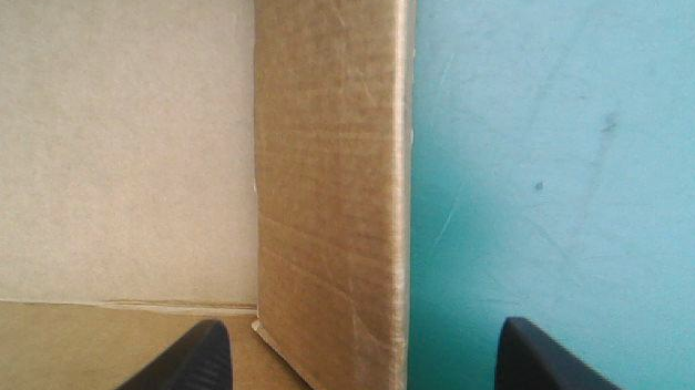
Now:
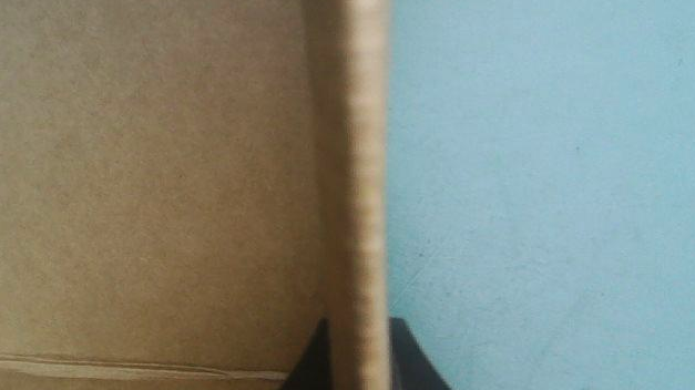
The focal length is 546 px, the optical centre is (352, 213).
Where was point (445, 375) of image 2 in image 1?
[421, 128]
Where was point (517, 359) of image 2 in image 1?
[515, 92]
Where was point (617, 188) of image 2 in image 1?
out of view
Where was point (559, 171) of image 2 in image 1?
out of view
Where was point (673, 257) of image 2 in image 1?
out of view
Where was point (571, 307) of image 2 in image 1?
[589, 5]
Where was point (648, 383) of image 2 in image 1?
out of view
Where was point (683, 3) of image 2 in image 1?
out of view
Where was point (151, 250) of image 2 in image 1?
out of view
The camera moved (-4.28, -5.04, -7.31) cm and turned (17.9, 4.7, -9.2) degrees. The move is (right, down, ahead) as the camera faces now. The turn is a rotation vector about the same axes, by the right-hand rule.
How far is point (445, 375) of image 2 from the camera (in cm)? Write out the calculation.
Match in image 1: (421, 128)
Lens distortion: small
With the camera's turn undone = (421, 128) rotated by (-17.9, -4.7, 9.2) degrees = (375, 308)
Shift in x = 375 - 445 = -70 px
Pixels from centre = 375 - 352 = 23 px
Depth = (focal length × move right - pixels from centre × move ahead) / shift = (546 × (-4.28) - 23 × (-7.31)) / (-70) = (-2336.88 - (-168.13)) / (-70) = -2168.75 / (-70) = 31.0 cm
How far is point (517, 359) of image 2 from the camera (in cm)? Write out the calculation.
Match in image 1: (515, 92)
Lens distortion: small
With the camera's turn undone = (515, 92) rotated by (-17.9, -4.7, 9.2) degrees = (469, 288)
Shift in y = 288 - 359 = -71 px
Pixels from centre = 288 - 213 = 75 px
Depth = (focal length × move down - pixels from centre × move ahead) / shift = (546 × (-5.04) - 75 × (-7.31)) / (-71) = (-2751.84 - (-548.25)) / (-71) = -2203.59 / (-71) = 31.0 cm
